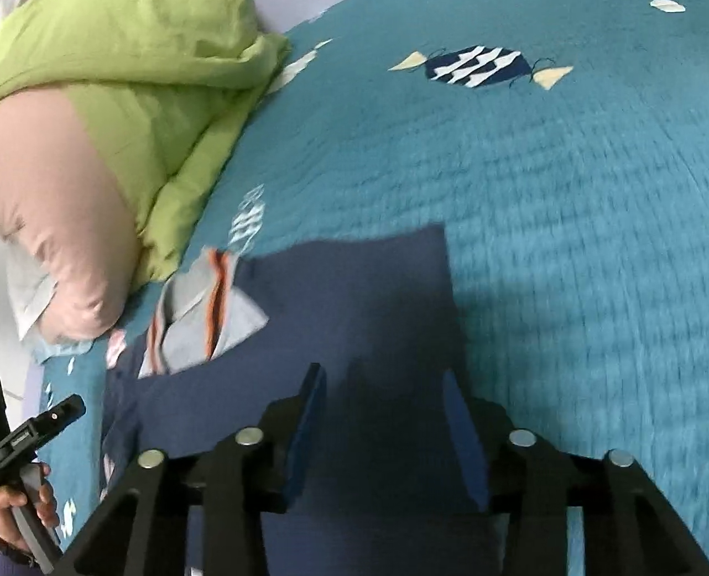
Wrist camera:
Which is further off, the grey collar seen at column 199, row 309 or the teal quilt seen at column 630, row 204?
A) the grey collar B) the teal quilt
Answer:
A
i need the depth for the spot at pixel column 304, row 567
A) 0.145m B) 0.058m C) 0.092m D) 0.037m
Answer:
A
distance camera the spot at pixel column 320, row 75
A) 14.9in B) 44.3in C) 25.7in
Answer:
A
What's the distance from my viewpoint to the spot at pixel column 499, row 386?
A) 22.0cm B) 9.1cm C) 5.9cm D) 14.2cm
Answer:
D
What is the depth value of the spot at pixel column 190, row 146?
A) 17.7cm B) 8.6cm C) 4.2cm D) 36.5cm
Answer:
D
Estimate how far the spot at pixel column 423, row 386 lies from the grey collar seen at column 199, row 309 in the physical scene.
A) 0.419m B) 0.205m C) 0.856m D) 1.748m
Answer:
B
